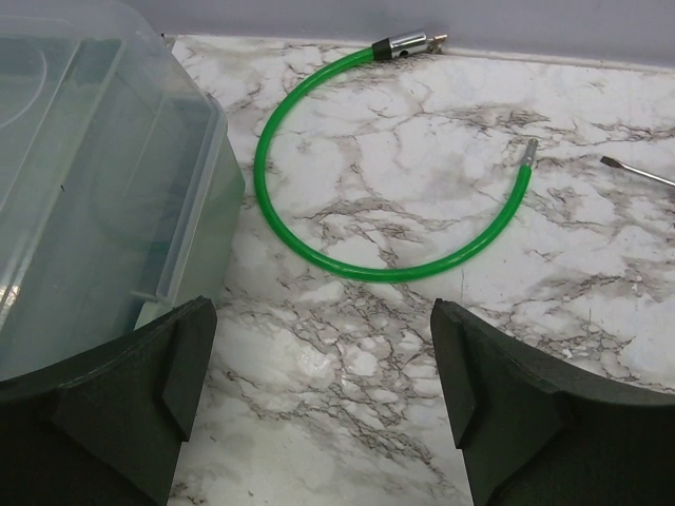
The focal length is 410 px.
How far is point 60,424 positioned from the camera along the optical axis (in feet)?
0.22

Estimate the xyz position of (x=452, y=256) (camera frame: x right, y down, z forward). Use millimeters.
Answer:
(101, -1, 372)

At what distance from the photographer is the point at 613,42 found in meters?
0.42

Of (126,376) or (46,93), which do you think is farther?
(46,93)

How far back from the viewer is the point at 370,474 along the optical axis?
0.33m

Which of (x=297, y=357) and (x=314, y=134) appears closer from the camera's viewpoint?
(x=297, y=357)

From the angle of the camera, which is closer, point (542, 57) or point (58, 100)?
point (58, 100)

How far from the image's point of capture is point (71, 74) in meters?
0.21

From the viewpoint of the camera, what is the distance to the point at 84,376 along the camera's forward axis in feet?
0.26

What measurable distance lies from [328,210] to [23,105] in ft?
0.83

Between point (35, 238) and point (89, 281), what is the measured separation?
0.124 ft

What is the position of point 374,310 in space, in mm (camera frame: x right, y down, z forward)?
(31, 47, 374)

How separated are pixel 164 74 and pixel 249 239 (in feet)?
0.57

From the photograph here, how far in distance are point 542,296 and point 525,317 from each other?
0.03 meters

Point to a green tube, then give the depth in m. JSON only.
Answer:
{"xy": [369, 274], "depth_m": 0.378}

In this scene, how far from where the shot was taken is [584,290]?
36.2cm

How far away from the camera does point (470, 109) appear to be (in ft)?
1.42

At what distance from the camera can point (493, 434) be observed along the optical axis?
9.4 cm
